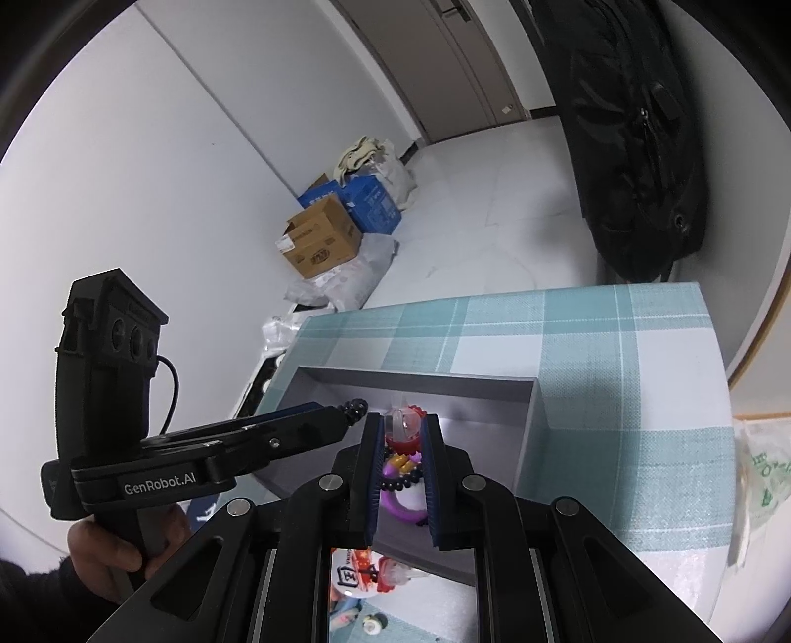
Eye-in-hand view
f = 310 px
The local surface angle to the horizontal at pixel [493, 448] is 3 deg.
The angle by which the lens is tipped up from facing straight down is 53 deg.
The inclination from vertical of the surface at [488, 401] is 2 deg.
